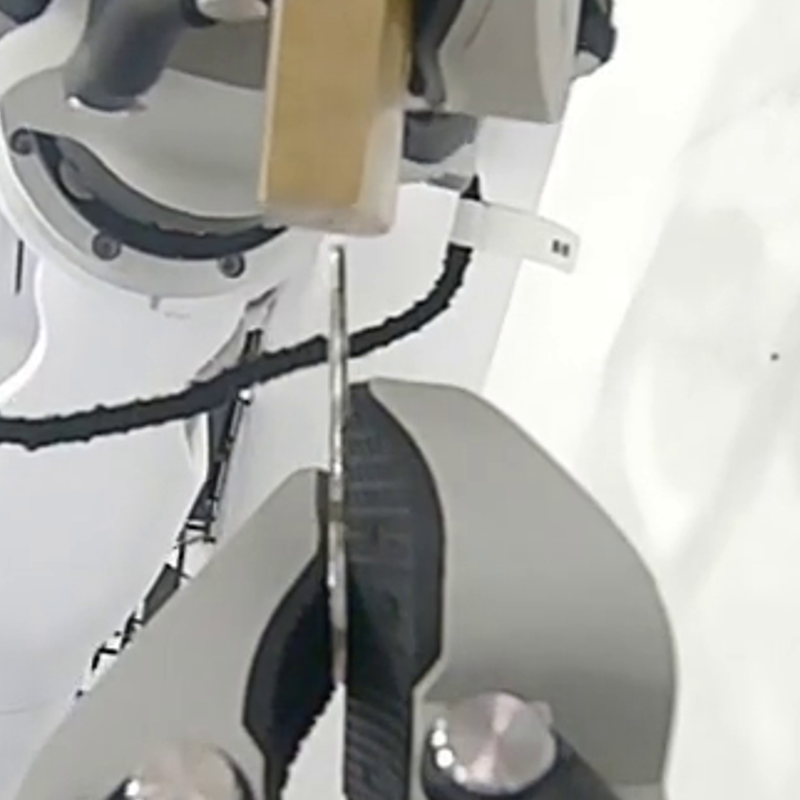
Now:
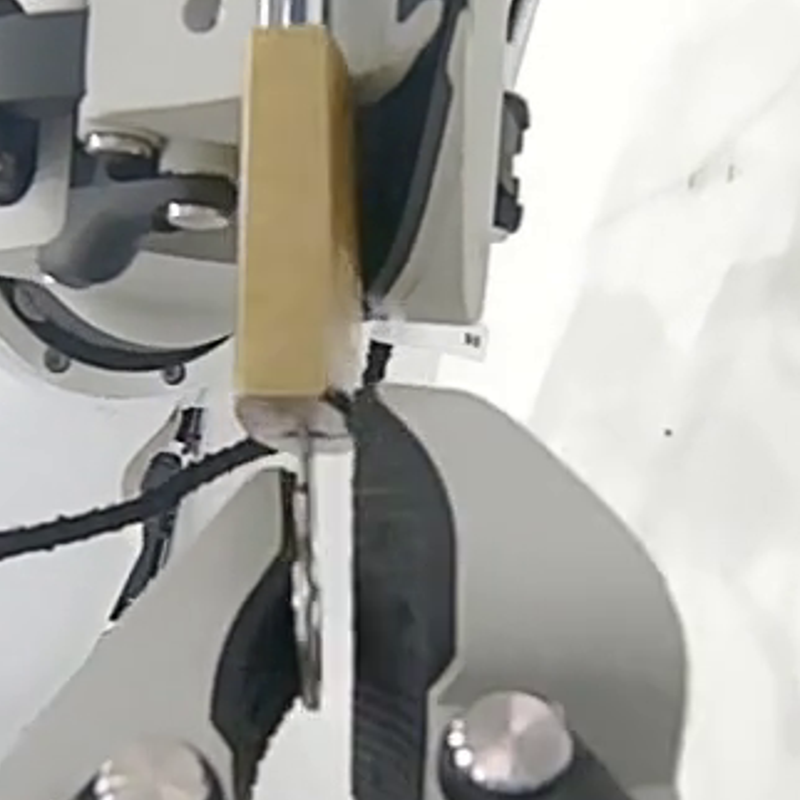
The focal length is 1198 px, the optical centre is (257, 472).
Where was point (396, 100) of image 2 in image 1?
moved
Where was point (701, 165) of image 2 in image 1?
out of view
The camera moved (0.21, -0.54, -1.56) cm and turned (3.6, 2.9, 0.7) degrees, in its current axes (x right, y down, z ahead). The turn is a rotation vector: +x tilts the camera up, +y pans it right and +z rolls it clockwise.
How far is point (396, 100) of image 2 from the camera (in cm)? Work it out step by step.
Match in image 1: it moved, so can't triangulate
Estimated depth ≈ 11.8 cm
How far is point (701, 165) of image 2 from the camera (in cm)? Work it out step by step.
Match in image 1: out of view, so can't triangulate
Estimated depth ≈ 34.2 cm
